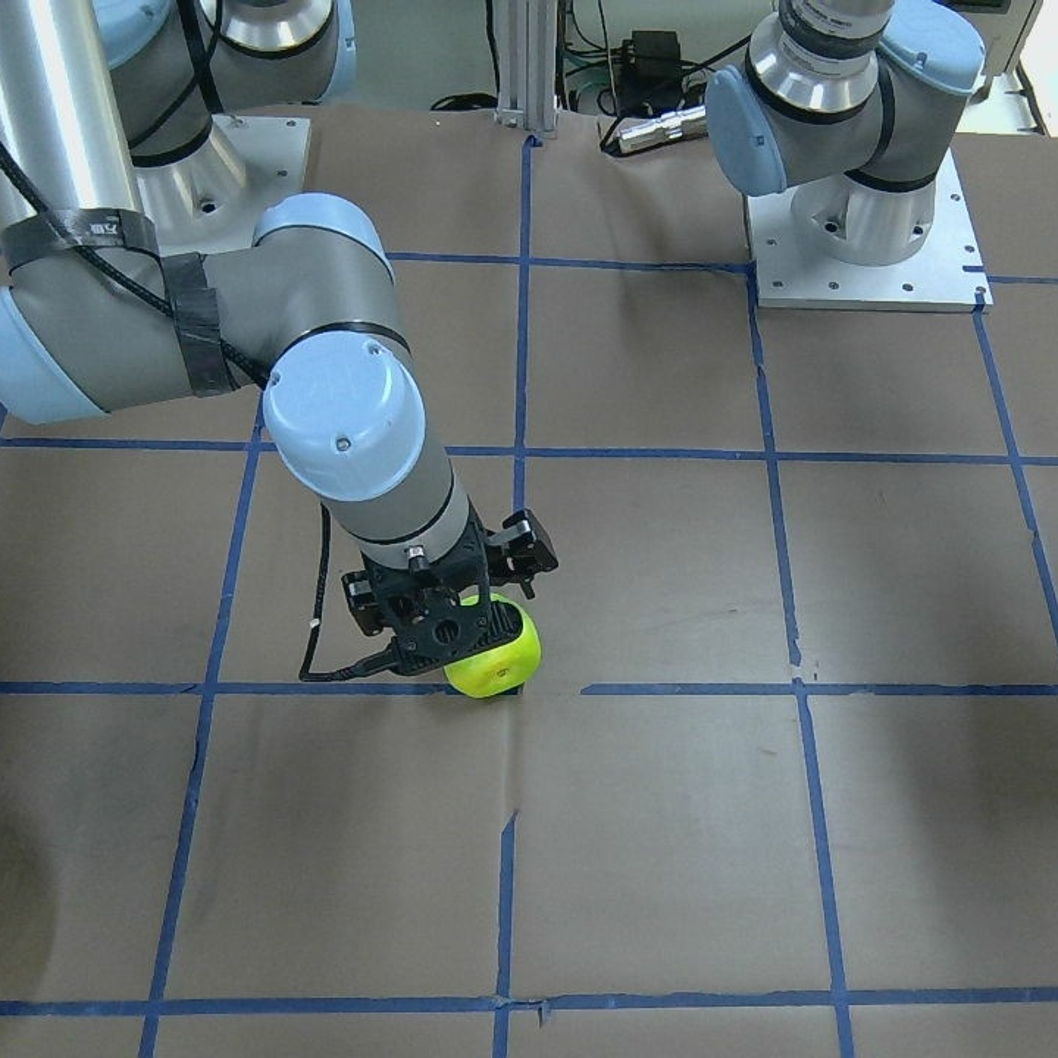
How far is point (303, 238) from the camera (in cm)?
57.3
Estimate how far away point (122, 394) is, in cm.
57.1
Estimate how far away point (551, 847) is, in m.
0.792
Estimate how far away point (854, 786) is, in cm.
82.7
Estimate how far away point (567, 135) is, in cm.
118.9
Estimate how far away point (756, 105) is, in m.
0.883
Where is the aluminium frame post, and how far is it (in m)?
(528, 28), 1.088 m
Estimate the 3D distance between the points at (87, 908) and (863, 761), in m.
0.603
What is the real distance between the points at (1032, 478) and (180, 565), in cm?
79.2
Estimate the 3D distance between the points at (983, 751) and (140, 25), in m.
0.946
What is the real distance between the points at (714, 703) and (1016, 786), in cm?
25.2
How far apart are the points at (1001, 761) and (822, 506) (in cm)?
27.1
